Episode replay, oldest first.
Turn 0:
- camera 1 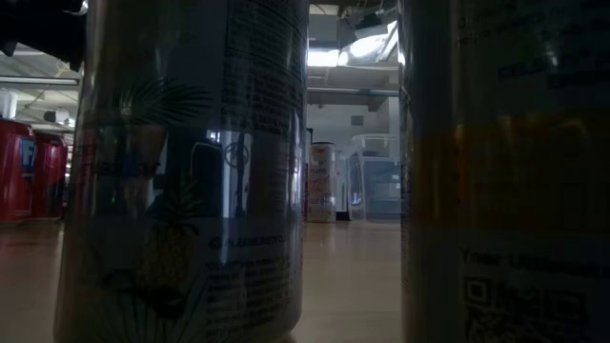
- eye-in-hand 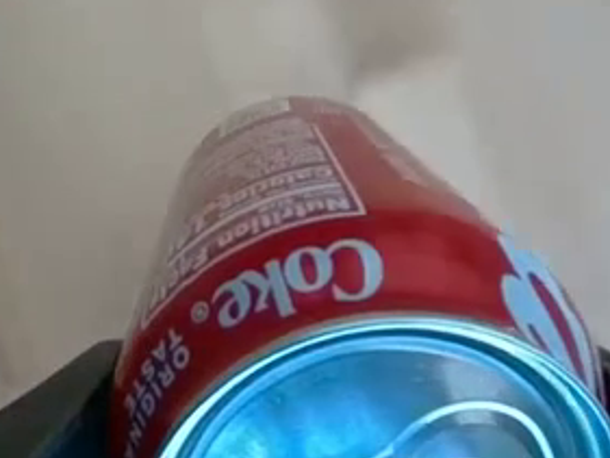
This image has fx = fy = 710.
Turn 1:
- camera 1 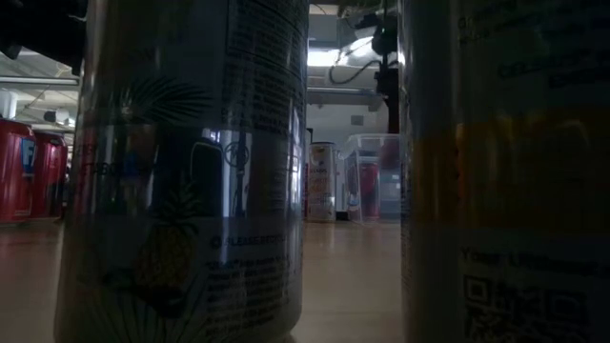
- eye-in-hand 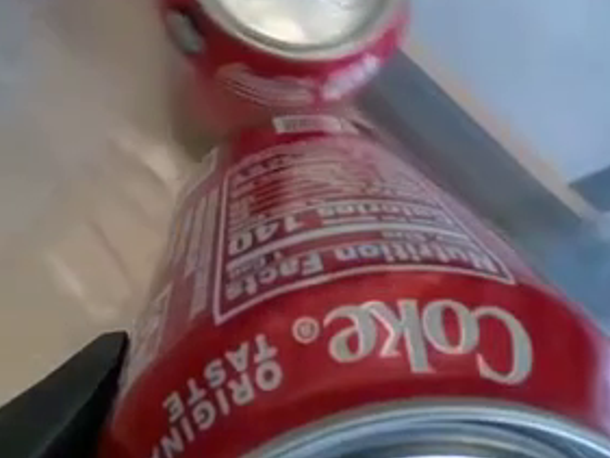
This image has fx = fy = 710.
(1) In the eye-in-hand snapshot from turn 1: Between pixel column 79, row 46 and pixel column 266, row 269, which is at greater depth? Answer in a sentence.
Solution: Of the pair pixel column 79, row 46 and pixel column 266, row 269, the one farther out is pixel column 79, row 46.
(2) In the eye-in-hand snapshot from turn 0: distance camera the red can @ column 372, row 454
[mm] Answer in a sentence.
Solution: The camera depth at the red can @ column 372, row 454 is 76 millimetres.
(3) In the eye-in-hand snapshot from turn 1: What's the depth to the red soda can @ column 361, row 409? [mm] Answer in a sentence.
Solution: The red soda can @ column 361, row 409 sits 62 millimetres from the camera.
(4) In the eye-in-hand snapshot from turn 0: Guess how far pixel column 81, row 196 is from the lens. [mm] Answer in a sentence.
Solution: Along the camera's viewing axis, pixel column 81, row 196 is 255 millimetres out.
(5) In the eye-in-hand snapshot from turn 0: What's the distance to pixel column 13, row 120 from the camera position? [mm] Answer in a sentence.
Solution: Measured from the camera, pixel column 13, row 120 is 253 millimetres away.
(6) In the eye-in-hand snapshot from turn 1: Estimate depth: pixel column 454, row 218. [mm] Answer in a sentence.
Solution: Pixel column 454, row 218 is at a depth of 91 millimetres.
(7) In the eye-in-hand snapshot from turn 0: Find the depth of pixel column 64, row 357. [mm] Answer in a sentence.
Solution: From the lens, pixel column 64, row 357 is about 252 millimetres away.
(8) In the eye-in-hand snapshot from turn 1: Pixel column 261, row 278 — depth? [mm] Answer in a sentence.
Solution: By my estimate, pixel column 261, row 278 is 78 millimetres from the camera.
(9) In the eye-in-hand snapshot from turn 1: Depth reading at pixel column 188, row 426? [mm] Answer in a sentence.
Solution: The range from the camera to pixel column 188, row 426 is 67 millimetres.
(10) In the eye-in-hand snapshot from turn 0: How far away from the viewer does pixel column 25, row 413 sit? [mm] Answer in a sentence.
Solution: Pixel column 25, row 413 has a depth from the camera of 76 millimetres.
